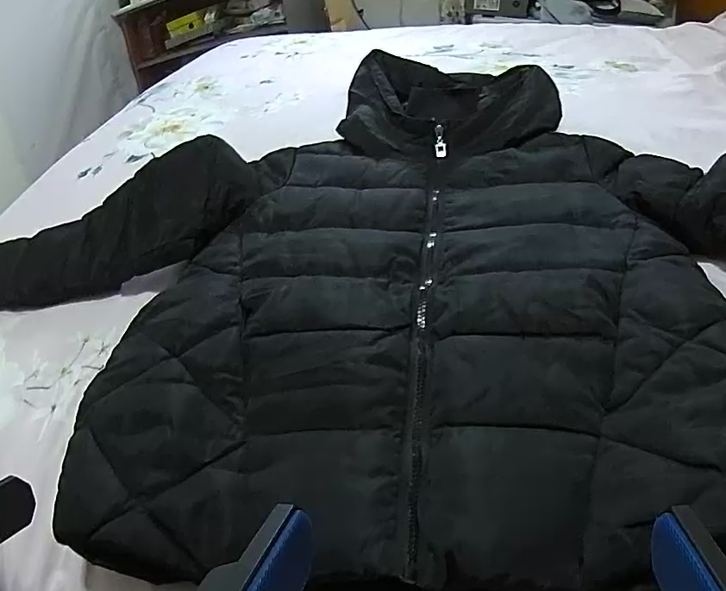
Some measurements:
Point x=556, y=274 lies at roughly 39 centimeters from the camera.
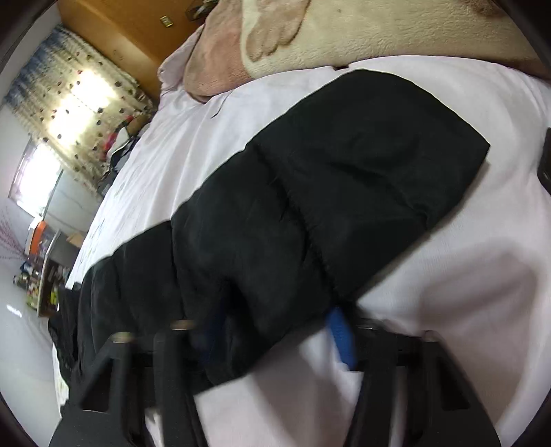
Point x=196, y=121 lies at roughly 28 centimeters from the camera.
